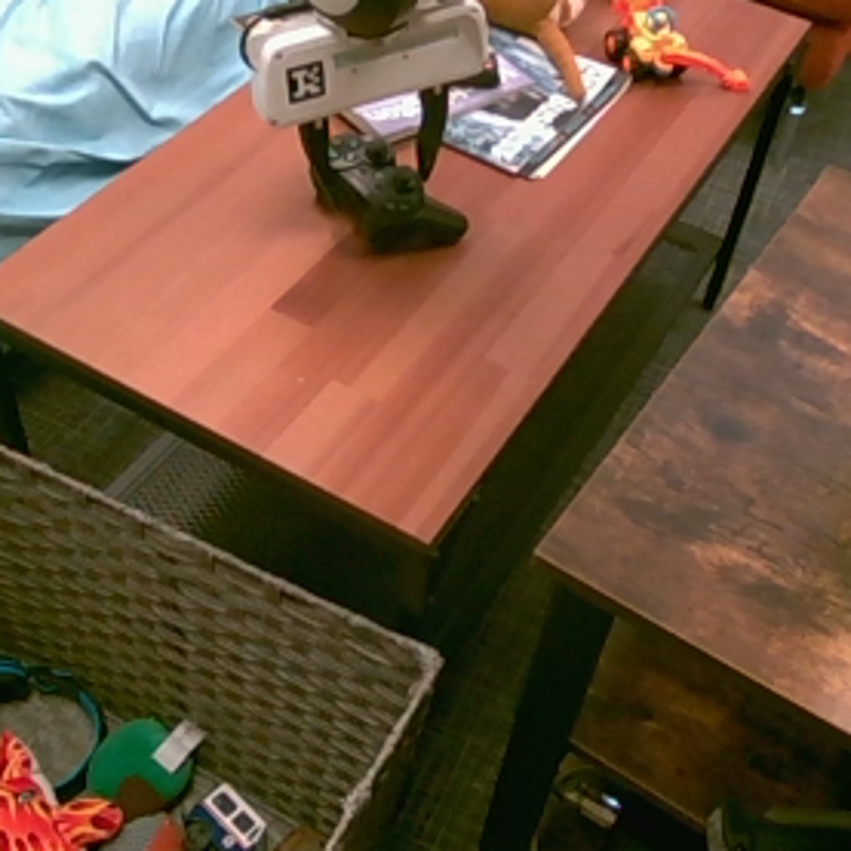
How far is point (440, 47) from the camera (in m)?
0.977
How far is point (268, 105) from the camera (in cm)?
94.2
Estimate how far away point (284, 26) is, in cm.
92.0
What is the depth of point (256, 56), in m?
0.926
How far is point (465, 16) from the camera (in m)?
0.966
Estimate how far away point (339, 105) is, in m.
0.970
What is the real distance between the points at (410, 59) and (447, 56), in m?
0.033
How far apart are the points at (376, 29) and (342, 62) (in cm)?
16.9
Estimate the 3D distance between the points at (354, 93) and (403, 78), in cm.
4.4
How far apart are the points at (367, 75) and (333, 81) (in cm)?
2.9
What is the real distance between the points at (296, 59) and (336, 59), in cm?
3.5
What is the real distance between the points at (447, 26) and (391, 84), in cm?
6.4
